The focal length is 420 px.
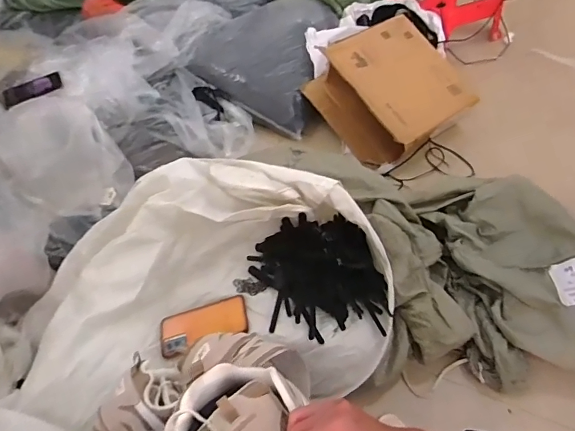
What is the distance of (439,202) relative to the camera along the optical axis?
99.0cm

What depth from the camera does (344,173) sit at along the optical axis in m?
1.007

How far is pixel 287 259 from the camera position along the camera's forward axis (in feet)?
2.686

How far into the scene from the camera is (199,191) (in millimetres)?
835

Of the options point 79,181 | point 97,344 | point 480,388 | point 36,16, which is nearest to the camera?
point 97,344

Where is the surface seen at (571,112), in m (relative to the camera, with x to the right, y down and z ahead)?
(0.945, -0.344, 1.327)

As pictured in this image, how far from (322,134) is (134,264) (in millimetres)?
758

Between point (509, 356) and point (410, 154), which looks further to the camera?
point (410, 154)

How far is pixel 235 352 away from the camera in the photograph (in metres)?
0.667

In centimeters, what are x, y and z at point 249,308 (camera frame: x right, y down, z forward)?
(-6.8, 17.3, 79.4)

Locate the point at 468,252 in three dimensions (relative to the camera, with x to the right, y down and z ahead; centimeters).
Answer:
(38.7, 8.0, 87.0)

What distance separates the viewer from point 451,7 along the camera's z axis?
1.587 m

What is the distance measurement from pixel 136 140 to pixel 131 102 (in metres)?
0.120

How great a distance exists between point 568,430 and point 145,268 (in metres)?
0.854

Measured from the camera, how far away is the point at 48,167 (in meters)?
1.096

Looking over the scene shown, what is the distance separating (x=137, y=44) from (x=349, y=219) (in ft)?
3.449

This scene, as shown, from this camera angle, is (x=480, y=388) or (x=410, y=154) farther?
(x=410, y=154)

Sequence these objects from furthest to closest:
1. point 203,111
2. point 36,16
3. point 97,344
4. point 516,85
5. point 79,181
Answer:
1. point 36,16
2. point 516,85
3. point 203,111
4. point 79,181
5. point 97,344

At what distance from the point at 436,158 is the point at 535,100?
507 millimetres

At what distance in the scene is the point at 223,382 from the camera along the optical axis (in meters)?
0.466

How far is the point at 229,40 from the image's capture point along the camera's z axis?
146.8 centimetres

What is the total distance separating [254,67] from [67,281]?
864mm

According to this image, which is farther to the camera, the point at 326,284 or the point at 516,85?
the point at 516,85
